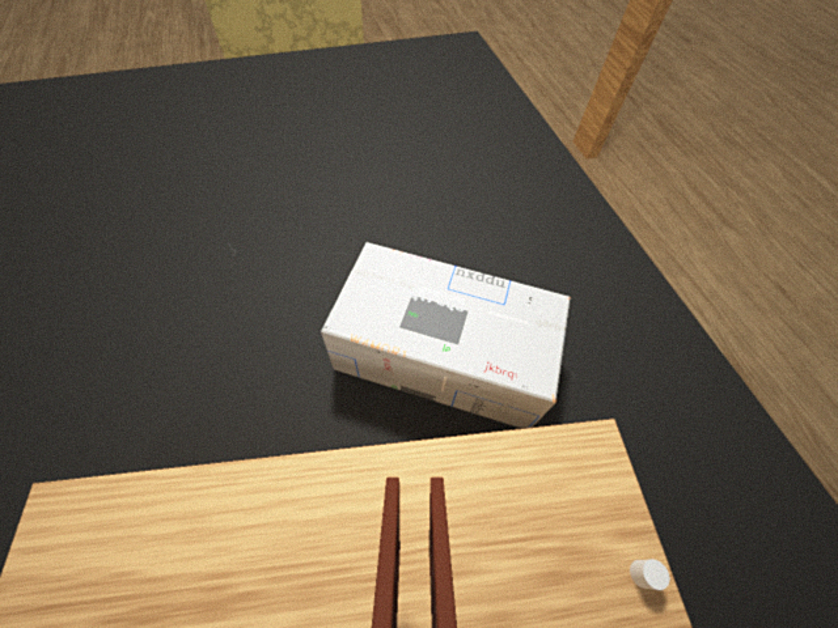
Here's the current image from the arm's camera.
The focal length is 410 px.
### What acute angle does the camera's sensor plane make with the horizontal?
32°

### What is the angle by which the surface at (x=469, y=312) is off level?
0°

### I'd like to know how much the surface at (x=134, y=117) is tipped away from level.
0°

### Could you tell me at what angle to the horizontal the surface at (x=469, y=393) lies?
90°

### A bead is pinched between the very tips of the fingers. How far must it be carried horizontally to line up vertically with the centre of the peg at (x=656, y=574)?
7 cm

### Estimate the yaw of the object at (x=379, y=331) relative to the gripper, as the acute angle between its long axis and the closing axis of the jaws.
18°

